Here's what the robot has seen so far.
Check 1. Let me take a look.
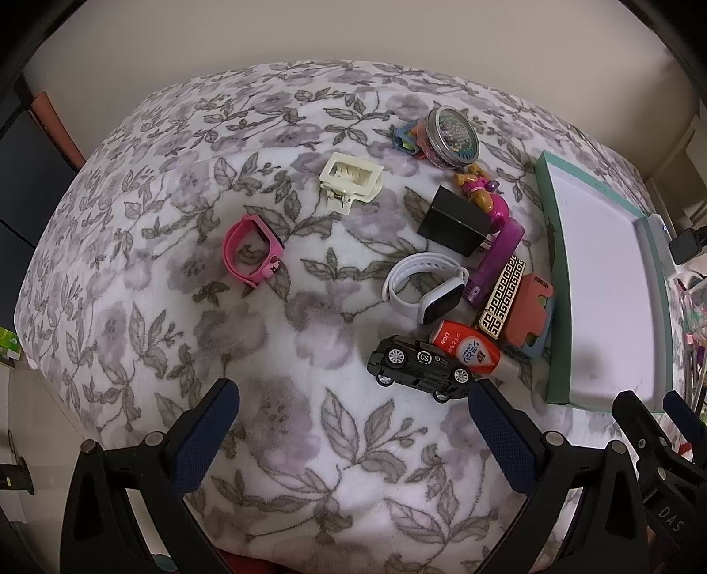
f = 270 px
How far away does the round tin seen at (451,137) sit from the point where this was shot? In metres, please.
0.220 metres
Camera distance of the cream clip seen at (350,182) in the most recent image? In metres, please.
0.232 metres
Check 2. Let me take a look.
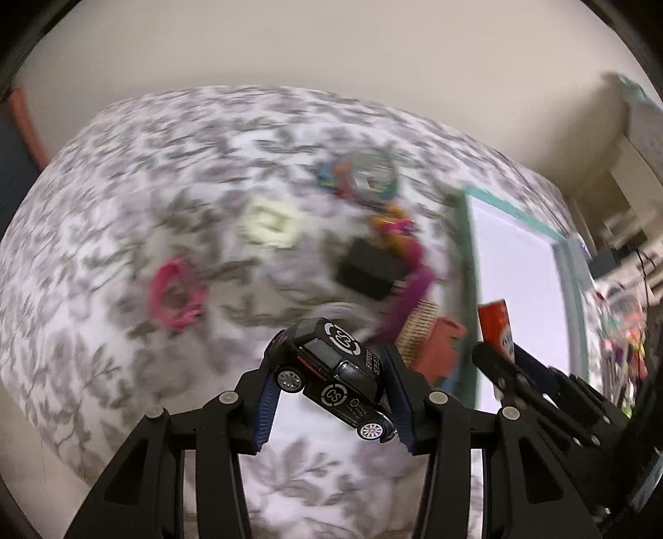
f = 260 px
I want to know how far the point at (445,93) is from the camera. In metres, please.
0.351 metres
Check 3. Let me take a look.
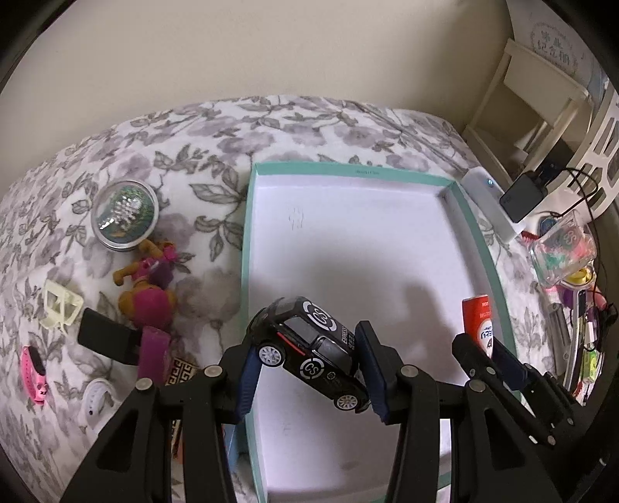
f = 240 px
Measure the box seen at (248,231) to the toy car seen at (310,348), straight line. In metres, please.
0.109 metres
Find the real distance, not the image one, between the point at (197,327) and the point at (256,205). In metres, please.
0.122 metres
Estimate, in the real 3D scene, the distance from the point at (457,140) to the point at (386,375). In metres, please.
0.470 metres
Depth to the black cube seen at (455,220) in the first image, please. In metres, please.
0.186 metres
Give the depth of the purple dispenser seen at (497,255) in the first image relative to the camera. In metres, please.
0.189 metres
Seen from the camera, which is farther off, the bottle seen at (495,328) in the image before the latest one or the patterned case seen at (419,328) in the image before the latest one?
the patterned case
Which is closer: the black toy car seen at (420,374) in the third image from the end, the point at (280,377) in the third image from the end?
the black toy car seen at (420,374) in the third image from the end
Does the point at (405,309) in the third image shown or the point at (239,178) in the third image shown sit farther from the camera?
the point at (239,178) in the third image shown
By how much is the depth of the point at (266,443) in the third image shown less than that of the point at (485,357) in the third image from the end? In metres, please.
0.041 metres
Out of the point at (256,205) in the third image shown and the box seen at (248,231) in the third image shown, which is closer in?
the box seen at (248,231) in the third image shown
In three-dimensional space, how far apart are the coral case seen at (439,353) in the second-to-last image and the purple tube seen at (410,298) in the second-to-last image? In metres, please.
0.053 metres
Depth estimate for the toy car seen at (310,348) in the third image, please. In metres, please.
0.093 metres
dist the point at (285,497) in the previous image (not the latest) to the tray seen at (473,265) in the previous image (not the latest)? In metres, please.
0.275 metres
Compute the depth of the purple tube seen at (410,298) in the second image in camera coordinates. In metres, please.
0.203 metres
